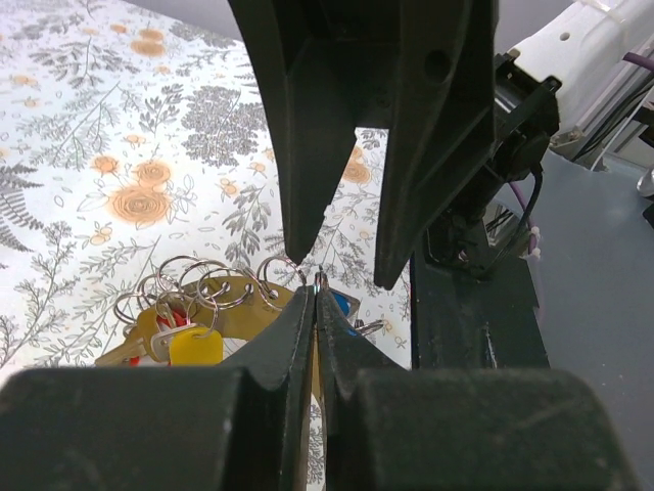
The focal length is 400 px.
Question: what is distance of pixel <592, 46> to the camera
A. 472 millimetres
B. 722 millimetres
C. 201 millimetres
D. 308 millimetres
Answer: D. 308 millimetres

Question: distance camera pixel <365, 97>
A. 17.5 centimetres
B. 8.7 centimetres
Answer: A. 17.5 centimetres

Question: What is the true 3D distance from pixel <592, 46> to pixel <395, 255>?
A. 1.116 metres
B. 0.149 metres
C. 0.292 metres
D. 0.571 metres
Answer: C. 0.292 metres

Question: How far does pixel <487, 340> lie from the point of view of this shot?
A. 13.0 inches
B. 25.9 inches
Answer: A. 13.0 inches

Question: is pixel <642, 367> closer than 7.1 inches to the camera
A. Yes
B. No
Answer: B. No

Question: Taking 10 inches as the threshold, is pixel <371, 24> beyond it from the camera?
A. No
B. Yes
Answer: A. No

